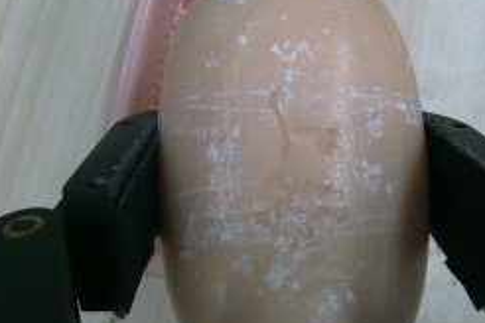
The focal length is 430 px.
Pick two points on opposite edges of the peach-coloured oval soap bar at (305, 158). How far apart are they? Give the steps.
Physical size ≈ 5.1 cm
Edge pixels: (160, 158), (424, 158)
Size in pixels = 424 - 160 = 264 px
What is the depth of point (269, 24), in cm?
7.9
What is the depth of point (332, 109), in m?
0.075
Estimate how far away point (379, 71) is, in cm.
8.0
